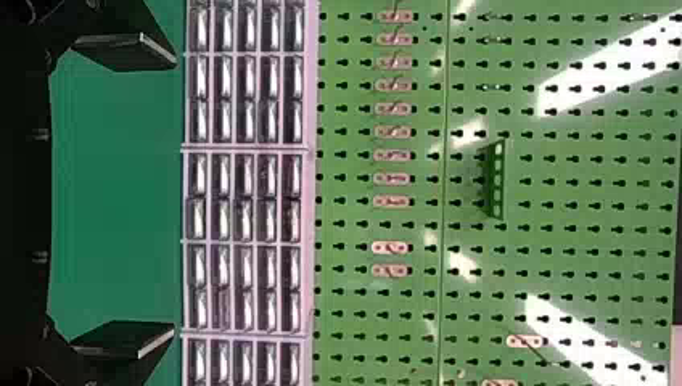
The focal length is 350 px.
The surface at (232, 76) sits 0.606 m from the camera.
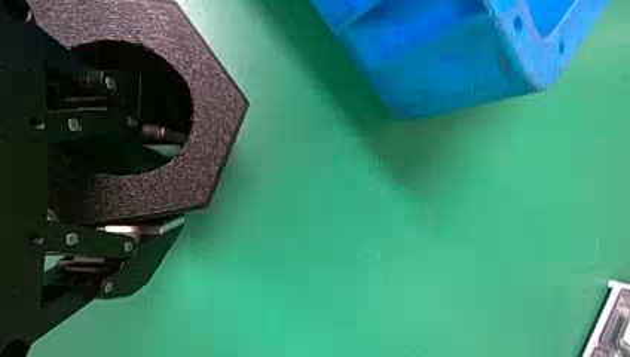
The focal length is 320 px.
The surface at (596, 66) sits 0.345 m from the camera.
